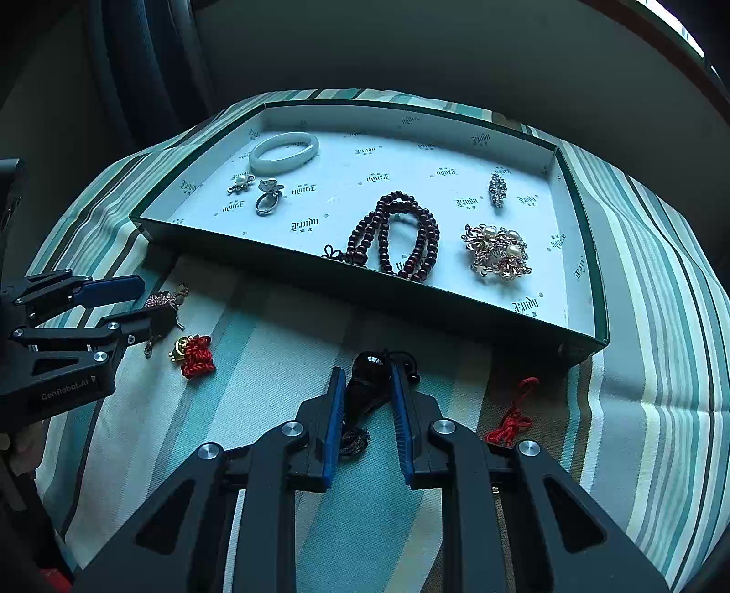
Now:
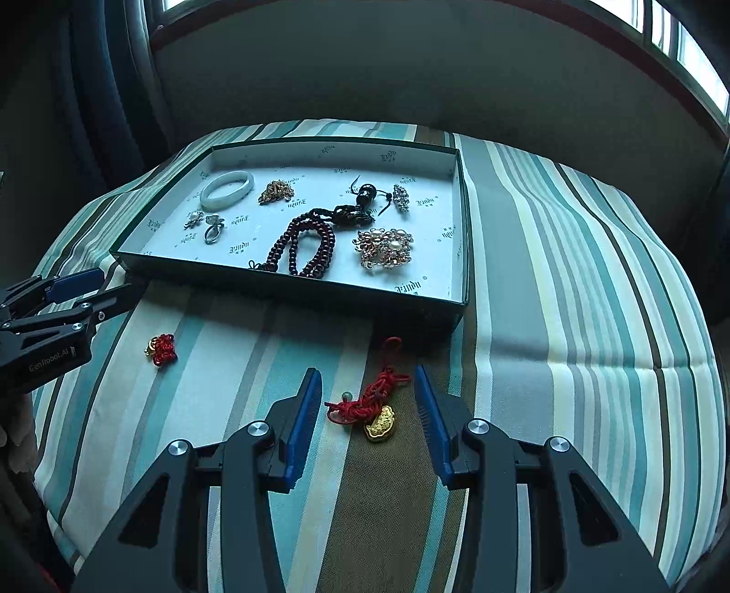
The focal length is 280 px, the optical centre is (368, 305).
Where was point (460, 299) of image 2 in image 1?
[592, 333]
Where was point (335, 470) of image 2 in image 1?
[436, 532]
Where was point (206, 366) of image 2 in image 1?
[260, 388]
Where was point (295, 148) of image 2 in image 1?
[369, 113]
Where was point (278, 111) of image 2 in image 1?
[333, 79]
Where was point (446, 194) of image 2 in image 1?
[545, 193]
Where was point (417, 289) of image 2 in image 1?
[535, 309]
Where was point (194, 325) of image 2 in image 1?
[242, 327]
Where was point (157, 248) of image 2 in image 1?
[191, 215]
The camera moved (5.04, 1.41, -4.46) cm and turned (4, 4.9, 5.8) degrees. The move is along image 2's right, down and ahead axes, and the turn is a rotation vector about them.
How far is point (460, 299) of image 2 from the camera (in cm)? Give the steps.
In image 1: (592, 333)
Lens distortion: too large to triangulate
Depth by eye ≈ 16.3 cm
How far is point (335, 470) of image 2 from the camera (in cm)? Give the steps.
In image 1: (436, 532)
Lens distortion: too large to triangulate
Depth by eye ≈ 13.0 cm
